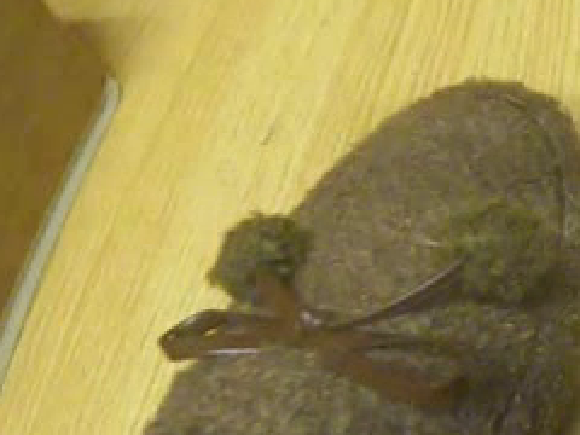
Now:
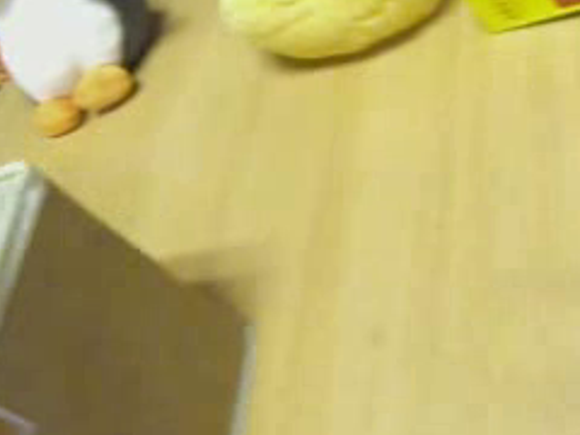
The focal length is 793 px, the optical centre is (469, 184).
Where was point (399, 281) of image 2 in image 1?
[322, 66]
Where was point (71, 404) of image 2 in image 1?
out of view
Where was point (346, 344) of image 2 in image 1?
[226, 134]
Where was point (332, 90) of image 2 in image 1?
out of view
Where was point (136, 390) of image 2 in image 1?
out of view
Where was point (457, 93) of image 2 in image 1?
out of view
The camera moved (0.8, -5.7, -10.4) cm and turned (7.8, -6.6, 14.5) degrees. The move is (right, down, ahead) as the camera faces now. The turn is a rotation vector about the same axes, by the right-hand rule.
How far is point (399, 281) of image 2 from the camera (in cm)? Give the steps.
Match in image 1: (322, 66)
Lens distortion: too large to triangulate
Estimated depth ≈ 40.2 cm
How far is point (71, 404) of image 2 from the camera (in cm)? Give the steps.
Match in image 1: out of view, so can't triangulate
Estimated depth ≈ 27.0 cm
